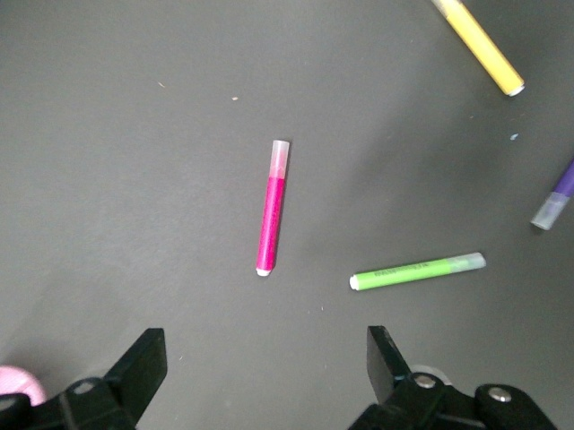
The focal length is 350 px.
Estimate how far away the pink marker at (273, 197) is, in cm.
34.7
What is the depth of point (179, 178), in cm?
34.6
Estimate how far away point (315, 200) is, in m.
0.35
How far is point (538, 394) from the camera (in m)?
0.37
